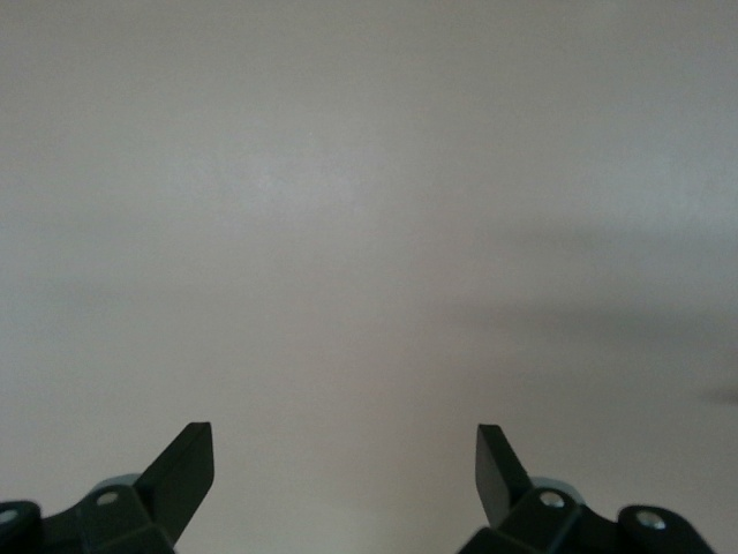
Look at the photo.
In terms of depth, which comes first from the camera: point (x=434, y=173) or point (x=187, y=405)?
point (x=434, y=173)
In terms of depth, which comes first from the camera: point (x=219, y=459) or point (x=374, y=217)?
point (x=374, y=217)
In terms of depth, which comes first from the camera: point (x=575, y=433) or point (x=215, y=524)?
point (x=575, y=433)
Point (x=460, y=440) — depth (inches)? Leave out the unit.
22.7
